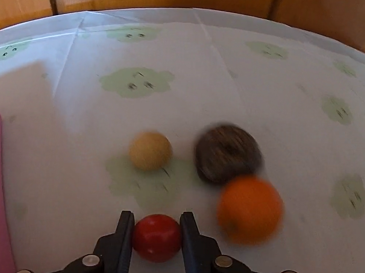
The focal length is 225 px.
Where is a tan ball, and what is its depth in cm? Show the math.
Pixel: (150, 150)
Opposite edges: (128, 151), (171, 151)
Span in pixels = 171 - 128 = 43 px
Real span: about 2.8 cm
Depth = focal length * real span / span in pixels = 225 * 2.8 / 43 = 14.7 cm
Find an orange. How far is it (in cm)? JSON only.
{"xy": [249, 210], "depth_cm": 10.6}
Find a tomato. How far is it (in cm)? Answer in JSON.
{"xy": [156, 237], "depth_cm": 10.0}
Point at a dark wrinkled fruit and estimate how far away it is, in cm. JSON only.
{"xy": [227, 154], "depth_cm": 13.5}
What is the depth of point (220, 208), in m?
0.118
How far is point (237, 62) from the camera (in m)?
0.224
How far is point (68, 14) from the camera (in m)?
0.275
